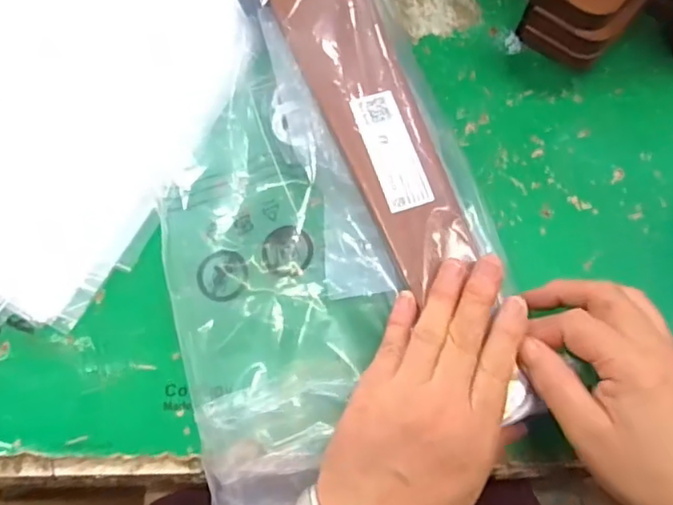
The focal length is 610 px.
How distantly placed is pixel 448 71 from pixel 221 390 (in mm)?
278

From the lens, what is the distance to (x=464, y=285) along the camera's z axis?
0.346 m

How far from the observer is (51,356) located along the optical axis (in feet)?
1.265

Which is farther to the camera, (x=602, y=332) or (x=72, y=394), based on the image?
(x=72, y=394)

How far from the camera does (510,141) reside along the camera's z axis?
43.7 centimetres

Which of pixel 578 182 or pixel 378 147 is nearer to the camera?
pixel 378 147

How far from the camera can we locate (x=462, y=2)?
0.471 m

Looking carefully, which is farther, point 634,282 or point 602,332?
point 634,282

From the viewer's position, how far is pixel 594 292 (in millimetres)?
342

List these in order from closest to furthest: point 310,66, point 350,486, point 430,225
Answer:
1. point 350,486
2. point 430,225
3. point 310,66

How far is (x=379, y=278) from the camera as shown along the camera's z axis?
0.375 m

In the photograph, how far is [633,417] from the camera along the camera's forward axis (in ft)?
0.962

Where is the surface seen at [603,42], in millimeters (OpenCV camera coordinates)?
(169, -133, 381)

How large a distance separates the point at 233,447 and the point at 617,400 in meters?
0.211

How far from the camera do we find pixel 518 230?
0.417 m

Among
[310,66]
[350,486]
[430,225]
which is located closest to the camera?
[350,486]

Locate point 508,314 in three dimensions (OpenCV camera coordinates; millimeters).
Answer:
(96, 34, 341)

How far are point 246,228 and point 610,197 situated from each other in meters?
0.251

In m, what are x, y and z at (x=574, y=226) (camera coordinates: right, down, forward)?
(0.163, -0.018, 0.420)

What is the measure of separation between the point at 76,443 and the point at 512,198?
319 mm

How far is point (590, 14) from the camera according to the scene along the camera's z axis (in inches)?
14.53

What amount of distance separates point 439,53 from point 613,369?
10.42 inches

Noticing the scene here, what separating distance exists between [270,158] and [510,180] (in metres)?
0.168
